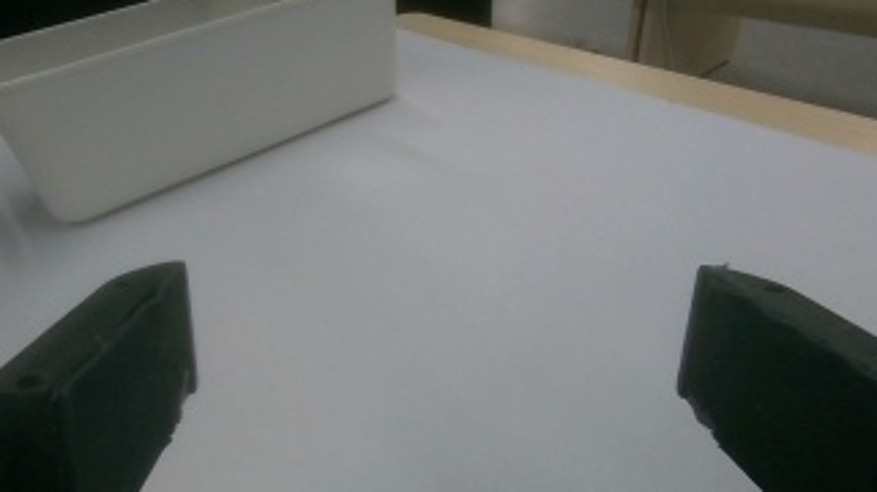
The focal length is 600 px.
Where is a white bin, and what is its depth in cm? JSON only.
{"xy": [135, 94], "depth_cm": 34.2}
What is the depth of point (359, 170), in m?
0.382
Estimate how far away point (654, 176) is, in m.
0.341
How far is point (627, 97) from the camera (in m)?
0.426
